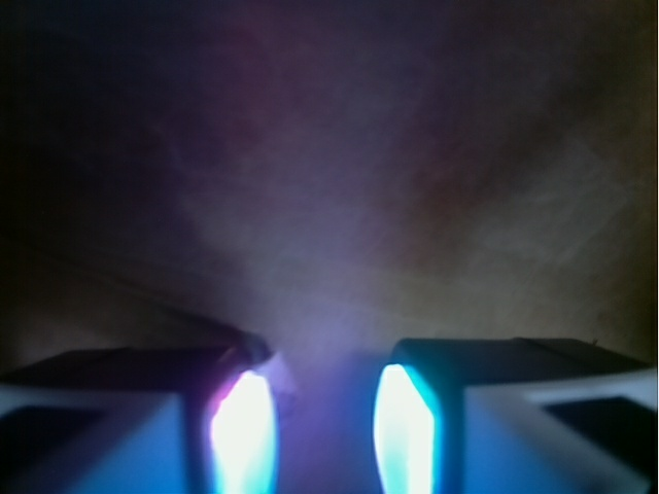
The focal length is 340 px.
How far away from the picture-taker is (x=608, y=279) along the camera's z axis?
0.09m

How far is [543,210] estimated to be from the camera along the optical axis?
7.5 centimetres

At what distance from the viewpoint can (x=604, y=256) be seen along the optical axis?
8.2cm

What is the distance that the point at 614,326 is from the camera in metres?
0.09

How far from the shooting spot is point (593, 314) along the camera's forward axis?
88 millimetres

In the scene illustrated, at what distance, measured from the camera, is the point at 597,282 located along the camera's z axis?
0.09 m

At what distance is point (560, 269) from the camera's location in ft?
0.27
